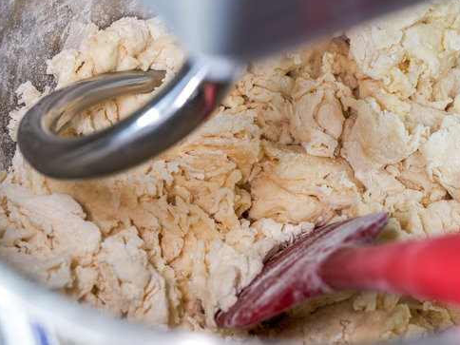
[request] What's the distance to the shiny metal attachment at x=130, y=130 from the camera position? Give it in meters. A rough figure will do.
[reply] 0.24 meters.
